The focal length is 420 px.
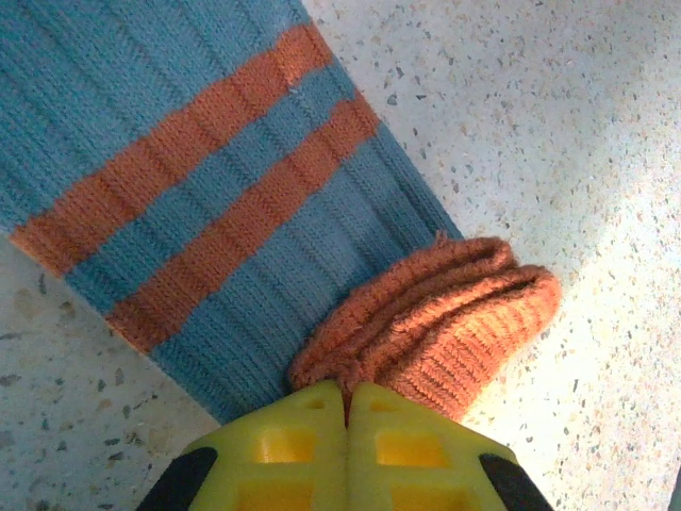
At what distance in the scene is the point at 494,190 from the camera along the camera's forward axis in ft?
0.473

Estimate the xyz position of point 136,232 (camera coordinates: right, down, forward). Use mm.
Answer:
(-37, -4, 75)

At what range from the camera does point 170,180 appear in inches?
3.10

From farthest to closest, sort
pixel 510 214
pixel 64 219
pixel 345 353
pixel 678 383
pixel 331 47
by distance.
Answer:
pixel 678 383, pixel 510 214, pixel 331 47, pixel 345 353, pixel 64 219

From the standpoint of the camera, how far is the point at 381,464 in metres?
0.060

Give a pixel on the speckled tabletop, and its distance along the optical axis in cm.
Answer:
(554,128), 16.7 cm

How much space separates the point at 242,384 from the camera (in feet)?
0.277

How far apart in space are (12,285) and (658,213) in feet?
0.866

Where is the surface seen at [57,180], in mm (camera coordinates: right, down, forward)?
(-48, -13, 69)

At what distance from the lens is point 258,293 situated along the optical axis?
0.287 feet

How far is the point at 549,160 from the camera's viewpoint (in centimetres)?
16.3

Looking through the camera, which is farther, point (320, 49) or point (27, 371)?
point (320, 49)

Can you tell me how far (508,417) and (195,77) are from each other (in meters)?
0.138

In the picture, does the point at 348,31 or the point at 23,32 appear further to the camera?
the point at 348,31

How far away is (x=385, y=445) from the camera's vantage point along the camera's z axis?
70 mm

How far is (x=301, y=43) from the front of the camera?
96 mm

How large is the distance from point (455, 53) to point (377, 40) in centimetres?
3.3

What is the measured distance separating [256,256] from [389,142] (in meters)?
0.048
